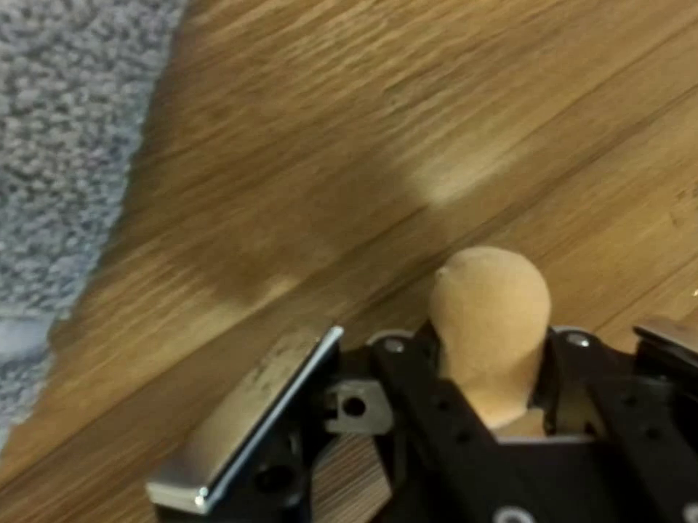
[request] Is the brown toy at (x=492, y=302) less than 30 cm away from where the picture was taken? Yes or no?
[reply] yes
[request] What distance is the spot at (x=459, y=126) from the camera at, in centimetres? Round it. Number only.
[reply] 15
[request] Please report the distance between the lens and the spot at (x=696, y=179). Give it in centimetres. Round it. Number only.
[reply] 20
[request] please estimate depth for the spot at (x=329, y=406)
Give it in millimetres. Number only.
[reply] 103
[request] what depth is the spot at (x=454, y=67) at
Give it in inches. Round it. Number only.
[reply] 6
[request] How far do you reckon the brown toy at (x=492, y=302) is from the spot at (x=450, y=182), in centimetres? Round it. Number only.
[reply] 5
